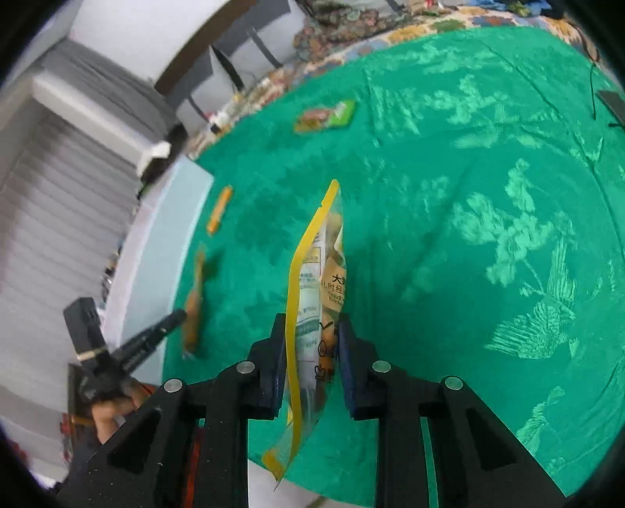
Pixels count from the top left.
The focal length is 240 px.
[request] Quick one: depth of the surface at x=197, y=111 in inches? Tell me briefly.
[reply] 49.7in, roughly.
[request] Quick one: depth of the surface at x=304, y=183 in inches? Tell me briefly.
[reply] 12.2in, roughly.
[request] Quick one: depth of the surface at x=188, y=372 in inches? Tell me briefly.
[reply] 12.2in, roughly.
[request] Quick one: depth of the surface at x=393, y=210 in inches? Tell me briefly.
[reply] 8.4in, roughly.
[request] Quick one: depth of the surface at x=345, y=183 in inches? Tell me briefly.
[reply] 10.4in, roughly.
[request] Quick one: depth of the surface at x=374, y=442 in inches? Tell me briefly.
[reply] 5.6in, roughly.
